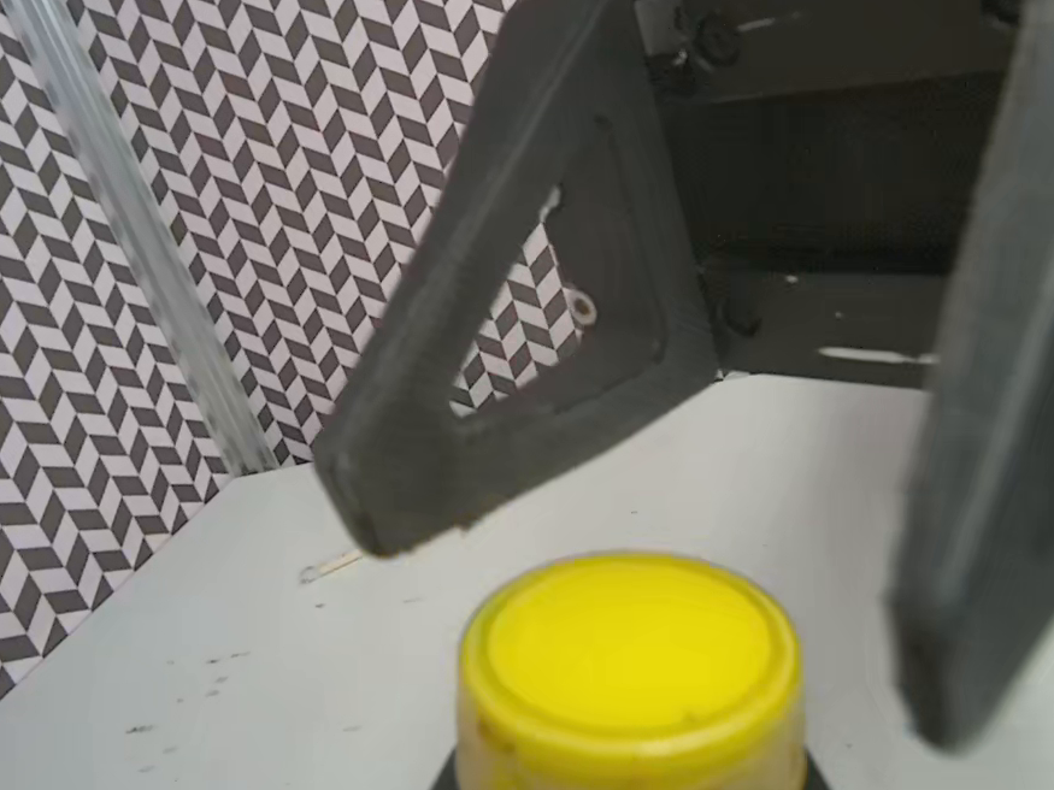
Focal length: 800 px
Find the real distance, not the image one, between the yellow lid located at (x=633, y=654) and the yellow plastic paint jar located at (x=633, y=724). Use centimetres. Approx. 0.7 cm.
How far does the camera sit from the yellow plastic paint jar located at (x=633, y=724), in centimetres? Approx. 6.5 cm.
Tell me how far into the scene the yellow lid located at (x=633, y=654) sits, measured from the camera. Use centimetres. Approx. 7.2 cm.
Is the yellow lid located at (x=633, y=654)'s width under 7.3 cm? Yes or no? Yes.
